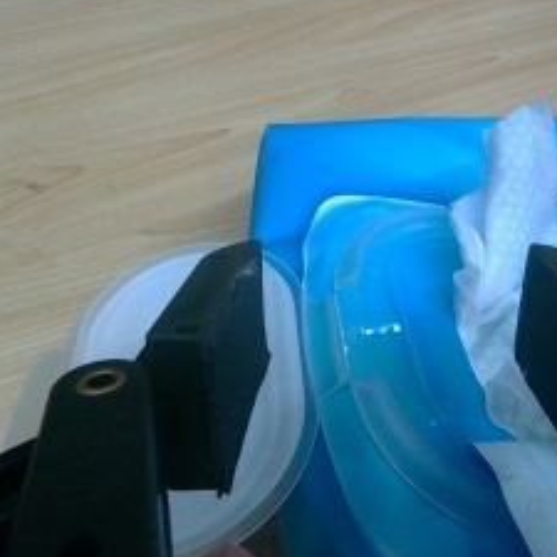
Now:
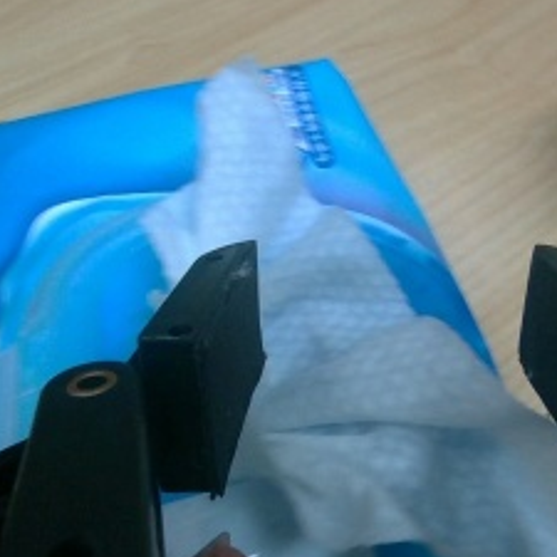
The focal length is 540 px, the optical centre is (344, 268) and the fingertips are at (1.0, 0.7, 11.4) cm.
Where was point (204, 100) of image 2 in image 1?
[503, 128]
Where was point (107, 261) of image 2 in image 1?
[392, 245]
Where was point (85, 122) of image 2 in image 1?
[363, 134]
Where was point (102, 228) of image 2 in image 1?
[383, 220]
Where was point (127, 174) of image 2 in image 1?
[395, 181]
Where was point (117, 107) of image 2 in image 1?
[388, 127]
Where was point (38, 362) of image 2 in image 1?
[354, 312]
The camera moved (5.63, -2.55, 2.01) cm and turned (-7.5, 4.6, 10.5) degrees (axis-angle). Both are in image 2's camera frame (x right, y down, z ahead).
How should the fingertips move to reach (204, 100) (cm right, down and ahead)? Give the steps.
In image 1: (503, 128)
Lens distortion: small
Corrected for the turn = (503, 128) rotated by (7.5, -4.6, -10.5) degrees = (428, 29)
Disparity in x = 428 - 204 = 224 px
Pixels from centre = 428 - 344 = 84 px
Depth = (focal length × move right - pixels from centre × move ahead) / disparity = (540 × 5.63 - 84 × 2.01) / 224 = (3040.2 - 168.84) / 224 = 2871.36 / 224 = 12.8 cm
Right of the camera = (x - centre x) × depth / focal length = (204 - 344) × 12.8 / 540 = -3.3 cm
Down from the camera = (y - centre y) × depth / focal length = (100 - 268) × 12.8 / 540 = -4.0 cm
Offset = (right, down, depth) - fingertips = (-3.3, -4.0, 12.8) - (1.0, 0.7, 11.4) = (-4.3, -4.7, 1.4) cm
Between the fingers? no
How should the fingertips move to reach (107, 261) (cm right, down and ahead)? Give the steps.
In image 1: (392, 245)
Lens distortion: small
Corrected for the turn = (392, 245) rotated by (7.5, -4.6, -10.5) degrees = (338, 169)
Disparity in x = 338 - 107 = 231 px
Pixels from centre = 338 - 344 = -6 px
Depth = (focal length × move right - pixels from centre × move ahead) / disparity = (540 × 5.63 - (-6) × 2.01) / 231 = (3040.2 - (-12.06)) / 231 = 3052.26 / 231 = 13.2 cm
Right of the camera = (x - centre x) × depth / focal length = (107 - 344) × 13.2 / 540 = -5.8 cm
Down from the camera = (y - centre y) × depth / focal length = (261 - 268) × 13.2 / 540 = -0.2 cm
Offset = (right, down, depth) - fingertips = (-5.8, -0.2, 13.2) - (1.0, 0.7, 11.4) = (-6.8, -0.9, 1.8) cm
Between the fingers? no
